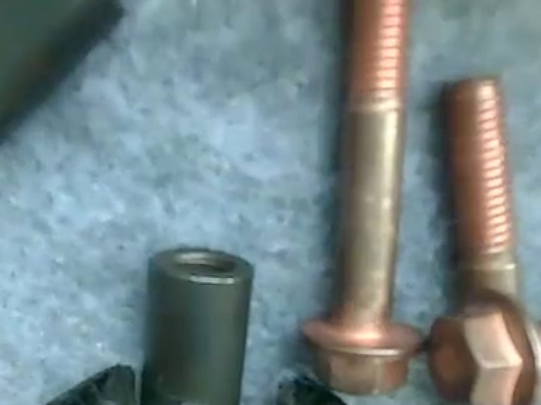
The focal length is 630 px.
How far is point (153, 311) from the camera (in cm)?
11.5
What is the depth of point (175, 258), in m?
0.12
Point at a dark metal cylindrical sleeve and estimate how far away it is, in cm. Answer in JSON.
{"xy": [198, 308], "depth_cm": 10.9}
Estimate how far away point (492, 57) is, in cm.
10.3
